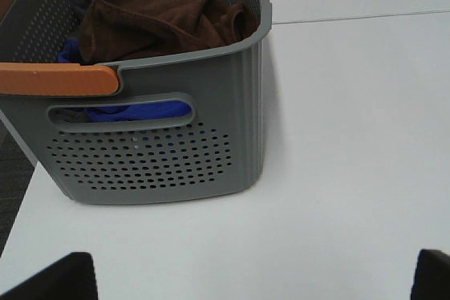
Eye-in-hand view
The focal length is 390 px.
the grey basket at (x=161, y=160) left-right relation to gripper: left
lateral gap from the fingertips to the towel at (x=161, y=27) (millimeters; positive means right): -96
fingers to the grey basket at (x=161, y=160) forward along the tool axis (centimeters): 26
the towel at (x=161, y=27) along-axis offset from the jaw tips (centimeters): 36
